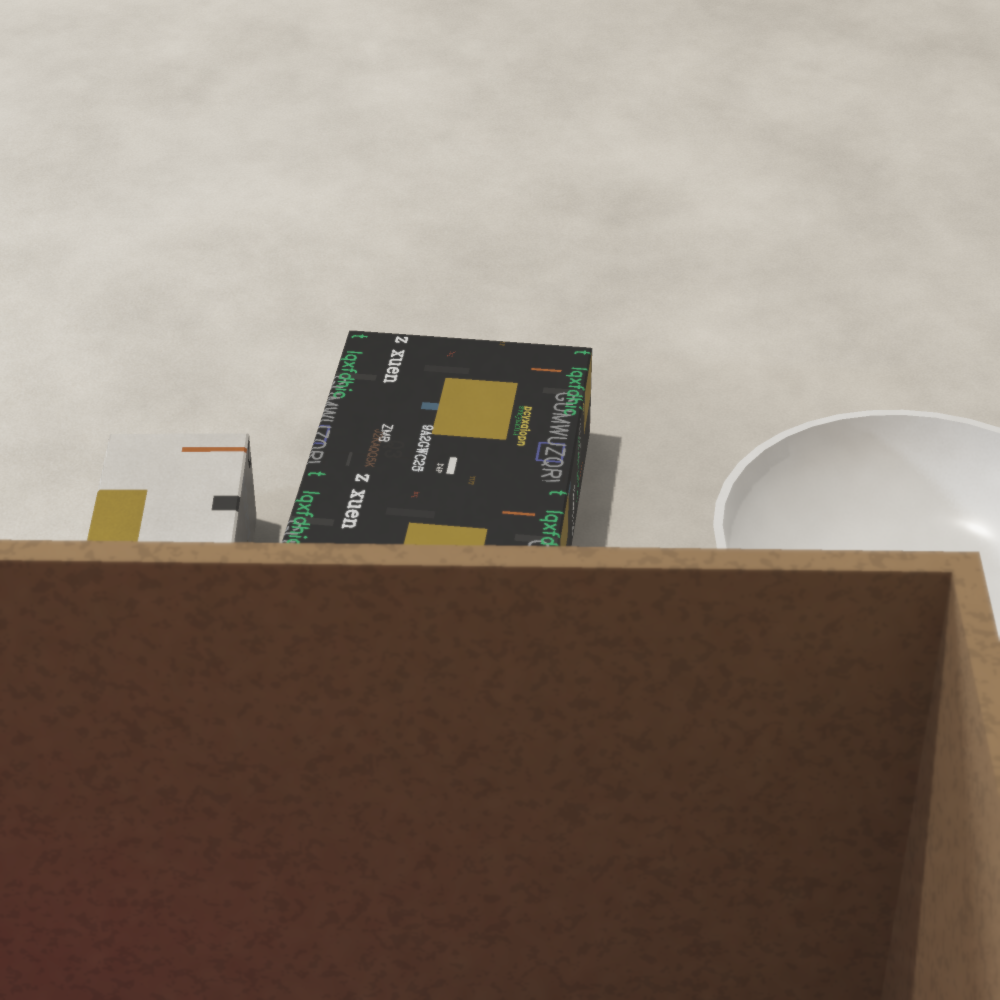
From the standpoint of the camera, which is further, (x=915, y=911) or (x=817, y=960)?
(x=817, y=960)

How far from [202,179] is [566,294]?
6.97 inches

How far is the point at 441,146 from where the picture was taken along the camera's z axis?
96.7cm

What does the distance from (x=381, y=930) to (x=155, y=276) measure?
46.3 centimetres

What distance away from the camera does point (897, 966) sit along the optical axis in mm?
465

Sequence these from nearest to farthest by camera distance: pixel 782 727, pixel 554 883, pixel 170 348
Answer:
pixel 782 727 → pixel 554 883 → pixel 170 348

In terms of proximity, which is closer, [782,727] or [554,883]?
[782,727]

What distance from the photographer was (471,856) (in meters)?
0.461

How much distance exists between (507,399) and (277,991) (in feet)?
1.010

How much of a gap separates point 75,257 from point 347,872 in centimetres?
48.8

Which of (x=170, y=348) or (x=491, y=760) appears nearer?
(x=491, y=760)

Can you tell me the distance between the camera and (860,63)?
40.38 inches

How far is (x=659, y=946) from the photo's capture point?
0.478m

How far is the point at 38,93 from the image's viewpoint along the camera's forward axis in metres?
1.005

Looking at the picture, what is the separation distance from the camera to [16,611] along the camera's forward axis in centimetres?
42.1

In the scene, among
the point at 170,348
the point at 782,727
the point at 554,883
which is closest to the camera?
the point at 782,727

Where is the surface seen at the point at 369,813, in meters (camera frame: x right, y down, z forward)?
(-0.027, 0.064, 0.453)

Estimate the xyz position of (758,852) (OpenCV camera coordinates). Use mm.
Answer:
(53, 73, 458)

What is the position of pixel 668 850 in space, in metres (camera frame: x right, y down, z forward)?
(0.035, 0.072, 0.459)

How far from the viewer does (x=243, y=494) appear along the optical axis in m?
0.728

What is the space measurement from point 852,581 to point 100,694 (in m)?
0.147

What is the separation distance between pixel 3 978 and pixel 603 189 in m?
0.531

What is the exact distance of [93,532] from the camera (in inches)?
27.71
